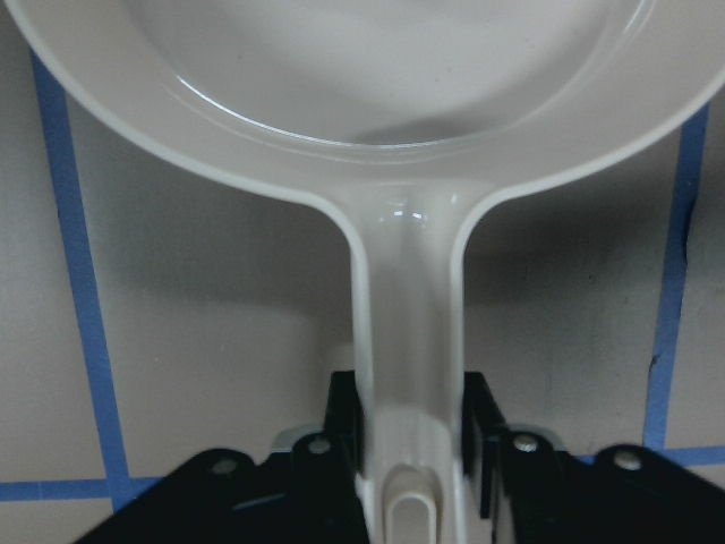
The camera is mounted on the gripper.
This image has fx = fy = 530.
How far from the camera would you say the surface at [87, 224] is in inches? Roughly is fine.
8 in, roughly.
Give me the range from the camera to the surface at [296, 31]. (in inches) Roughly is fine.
It's 7 in away.
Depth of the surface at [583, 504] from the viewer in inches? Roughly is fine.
It's about 3 in away.
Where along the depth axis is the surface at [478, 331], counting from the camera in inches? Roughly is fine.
9 in or so.
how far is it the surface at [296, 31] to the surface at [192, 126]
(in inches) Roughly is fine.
Straight line: 2 in.
